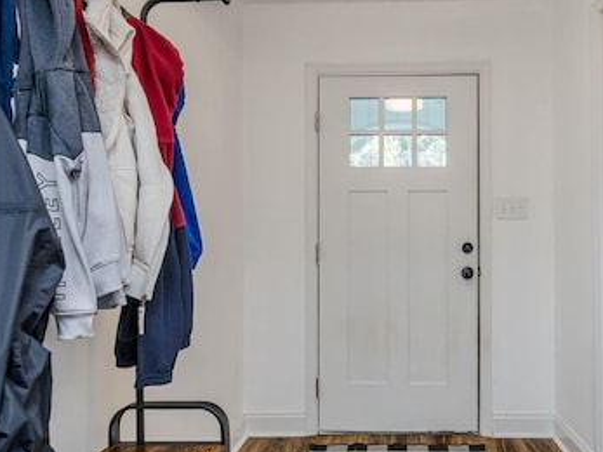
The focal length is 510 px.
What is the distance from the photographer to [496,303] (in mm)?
2720

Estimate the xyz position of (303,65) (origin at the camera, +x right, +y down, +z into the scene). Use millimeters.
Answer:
(33, -928, 3027)

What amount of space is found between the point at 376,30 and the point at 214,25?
2.96 feet

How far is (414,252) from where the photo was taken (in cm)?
284

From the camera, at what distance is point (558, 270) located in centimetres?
259

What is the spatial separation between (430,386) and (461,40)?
6.55ft

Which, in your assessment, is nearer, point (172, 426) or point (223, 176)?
point (172, 426)

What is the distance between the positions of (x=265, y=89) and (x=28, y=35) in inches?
78.9

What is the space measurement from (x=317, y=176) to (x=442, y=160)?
28.7 inches

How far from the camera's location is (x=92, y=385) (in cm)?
163

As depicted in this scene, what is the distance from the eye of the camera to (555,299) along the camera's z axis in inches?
104

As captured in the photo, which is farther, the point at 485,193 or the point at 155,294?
the point at 485,193

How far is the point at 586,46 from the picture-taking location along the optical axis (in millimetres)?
2181

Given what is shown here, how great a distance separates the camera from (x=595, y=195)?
2.05m

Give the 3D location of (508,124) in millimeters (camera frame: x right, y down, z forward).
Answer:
(1182, -582, 2751)

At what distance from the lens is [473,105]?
281 centimetres

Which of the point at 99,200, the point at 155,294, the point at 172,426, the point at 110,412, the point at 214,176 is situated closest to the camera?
the point at 99,200

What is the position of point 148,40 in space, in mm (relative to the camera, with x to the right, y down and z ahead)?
(-399, -502, 1510)

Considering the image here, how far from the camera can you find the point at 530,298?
2687 millimetres

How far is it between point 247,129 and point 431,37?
1.19 meters

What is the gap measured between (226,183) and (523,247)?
5.48ft

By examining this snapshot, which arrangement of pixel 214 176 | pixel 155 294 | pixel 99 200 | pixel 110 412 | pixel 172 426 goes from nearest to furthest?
pixel 99 200 < pixel 155 294 < pixel 110 412 < pixel 172 426 < pixel 214 176

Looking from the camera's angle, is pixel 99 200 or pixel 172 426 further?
pixel 172 426
